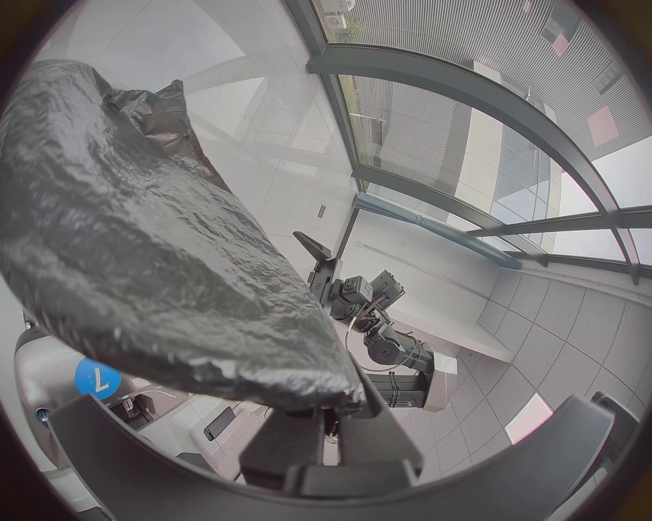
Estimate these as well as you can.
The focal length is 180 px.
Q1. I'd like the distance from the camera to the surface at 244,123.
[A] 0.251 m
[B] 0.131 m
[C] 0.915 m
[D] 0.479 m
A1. [D]

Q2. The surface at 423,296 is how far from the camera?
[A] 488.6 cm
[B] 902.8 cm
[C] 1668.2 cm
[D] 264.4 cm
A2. [D]

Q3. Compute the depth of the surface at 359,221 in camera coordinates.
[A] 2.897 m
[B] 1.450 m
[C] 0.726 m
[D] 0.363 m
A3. [A]

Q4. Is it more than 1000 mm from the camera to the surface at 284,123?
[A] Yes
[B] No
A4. [B]

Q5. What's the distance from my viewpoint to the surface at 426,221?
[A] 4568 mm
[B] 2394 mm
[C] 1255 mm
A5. [B]

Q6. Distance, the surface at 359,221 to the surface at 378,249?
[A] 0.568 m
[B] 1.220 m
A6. [A]

